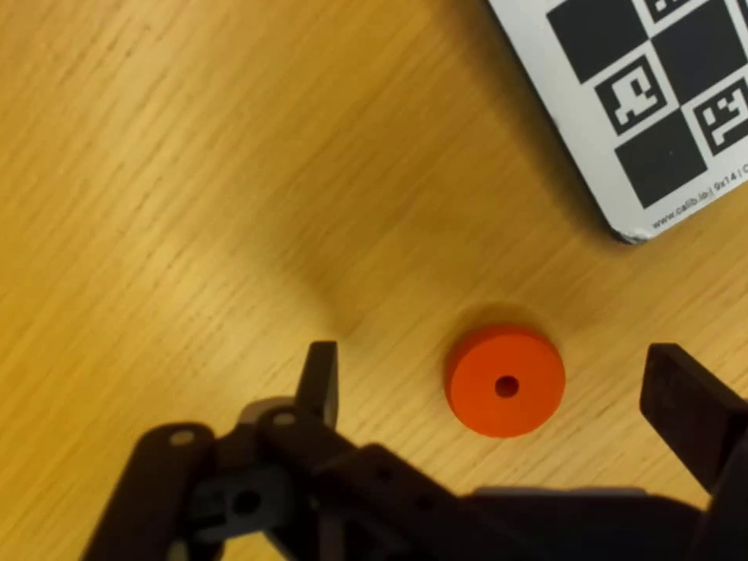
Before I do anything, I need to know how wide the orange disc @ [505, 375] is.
About 3.5 centimetres
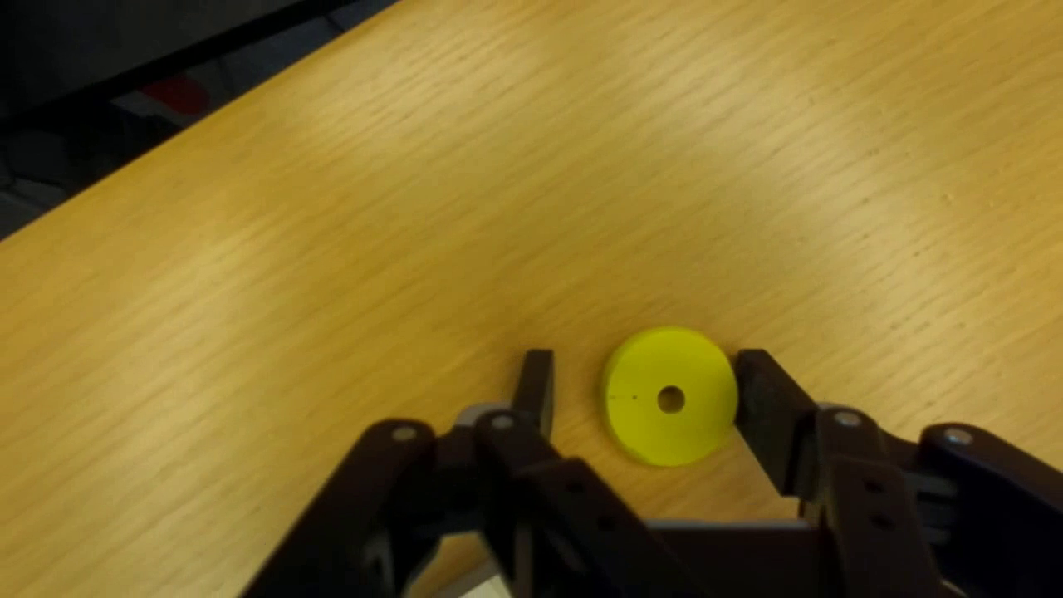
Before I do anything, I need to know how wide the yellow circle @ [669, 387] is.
About 3.6 centimetres
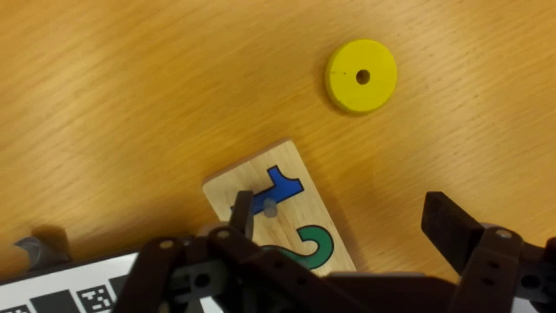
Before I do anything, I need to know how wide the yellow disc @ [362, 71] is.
About 3.7 centimetres
